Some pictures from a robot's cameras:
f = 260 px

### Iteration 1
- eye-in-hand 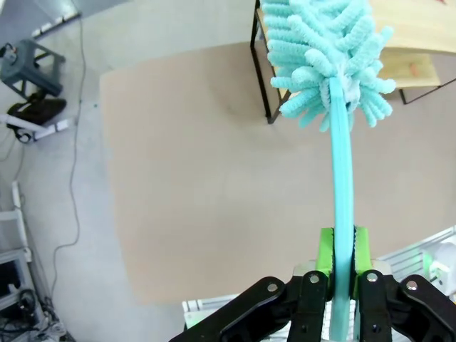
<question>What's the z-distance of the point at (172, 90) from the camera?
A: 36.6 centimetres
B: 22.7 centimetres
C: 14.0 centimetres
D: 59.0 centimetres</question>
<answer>D</answer>
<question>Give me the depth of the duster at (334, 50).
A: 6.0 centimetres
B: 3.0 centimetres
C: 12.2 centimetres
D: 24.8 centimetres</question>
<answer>C</answer>

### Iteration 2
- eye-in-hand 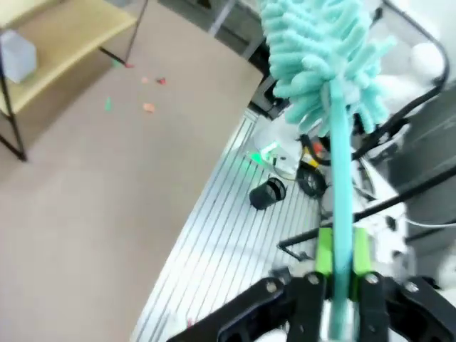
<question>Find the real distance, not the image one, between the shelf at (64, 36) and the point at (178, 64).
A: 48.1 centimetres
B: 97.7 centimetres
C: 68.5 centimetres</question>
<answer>A</answer>
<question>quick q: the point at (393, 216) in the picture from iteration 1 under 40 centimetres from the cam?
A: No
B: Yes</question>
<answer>A</answer>
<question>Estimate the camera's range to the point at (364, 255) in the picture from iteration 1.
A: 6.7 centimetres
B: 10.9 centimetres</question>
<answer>B</answer>
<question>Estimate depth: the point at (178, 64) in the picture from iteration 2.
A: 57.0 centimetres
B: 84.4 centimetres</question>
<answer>B</answer>
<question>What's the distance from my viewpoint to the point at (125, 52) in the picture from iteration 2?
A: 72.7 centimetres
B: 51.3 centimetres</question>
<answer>A</answer>
